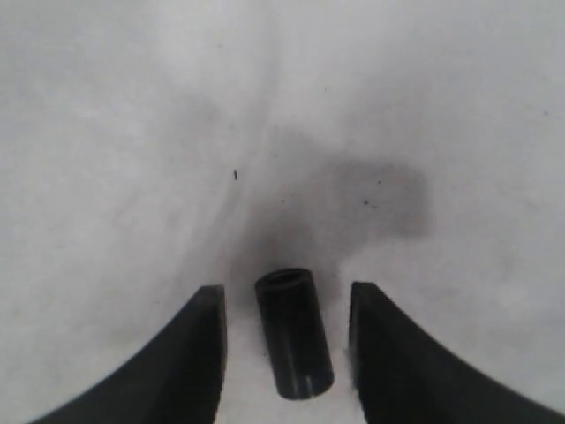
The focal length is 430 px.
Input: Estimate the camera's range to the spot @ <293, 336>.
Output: 12.2 centimetres.
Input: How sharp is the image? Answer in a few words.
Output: Somewhat blurry, with soft detail
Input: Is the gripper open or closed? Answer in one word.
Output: Open
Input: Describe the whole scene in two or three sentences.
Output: A small black cylinder lies on a pale, whitish-gray surface between two dark gripper fingers that reach in from the bottom of the view. The surface has a few tiny dark specks and a soft gray shadow across the middle.
